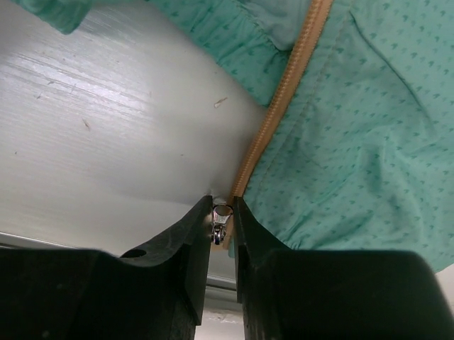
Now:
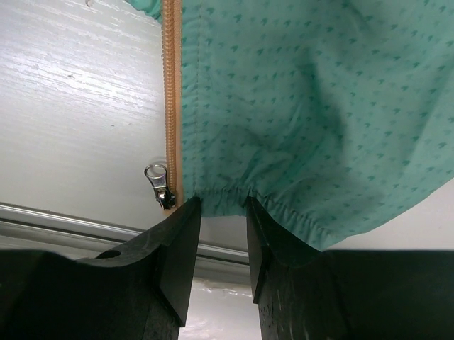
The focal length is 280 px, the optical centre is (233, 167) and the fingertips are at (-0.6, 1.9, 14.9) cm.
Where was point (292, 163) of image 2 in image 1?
[339, 223]
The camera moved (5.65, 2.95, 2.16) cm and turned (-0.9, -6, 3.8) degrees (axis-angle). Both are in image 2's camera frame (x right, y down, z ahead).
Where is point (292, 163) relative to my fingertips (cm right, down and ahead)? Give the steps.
Match in image 1: (339, 223)
Lens distortion: small
Without the rotation = (339, 223) rotated by (0.9, 6, -3.8) degrees = (377, 213)
Parallax in x = 377 - 292 = 85 px
Pixels from centre = 377 - 233 = 144 px
Depth = (focal length × move right - pixels from centre × move ahead) / parallax = (280 × 5.65 - 144 × 2.16) / 85 = (1582 - 311.04) / 85 = 1270.96 / 85 = 15.0 cm
Right of the camera = (x - centre x) × depth / focal length = (292 - 233) × 15.0 / 280 = 3.2 cm
Down from the camera = (y - centre y) × depth / focal length = (163 - 167) × 15.0 / 280 = -0.2 cm
Offset = (right, down, depth) - fingertips = (3.2, -0.2, 15.0) - (-0.6, 1.9, 14.9) = (3.8, -2.1, 0.1) cm
Between the fingers? no
